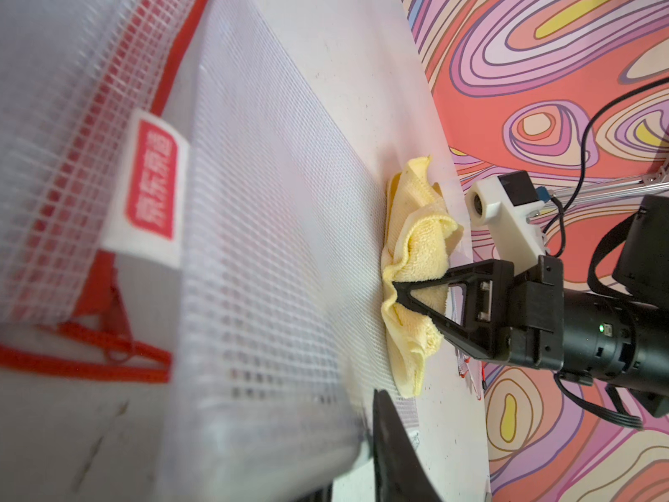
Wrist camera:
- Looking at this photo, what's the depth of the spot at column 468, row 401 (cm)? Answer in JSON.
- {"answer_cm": 46.0}
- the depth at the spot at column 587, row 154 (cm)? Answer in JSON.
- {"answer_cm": 62.1}
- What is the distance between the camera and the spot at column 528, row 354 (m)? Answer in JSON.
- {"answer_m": 0.162}
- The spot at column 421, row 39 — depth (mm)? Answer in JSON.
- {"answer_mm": 456}
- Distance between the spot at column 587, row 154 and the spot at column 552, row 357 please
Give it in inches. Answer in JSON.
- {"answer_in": 28.2}
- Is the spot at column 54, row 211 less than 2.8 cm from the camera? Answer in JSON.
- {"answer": false}
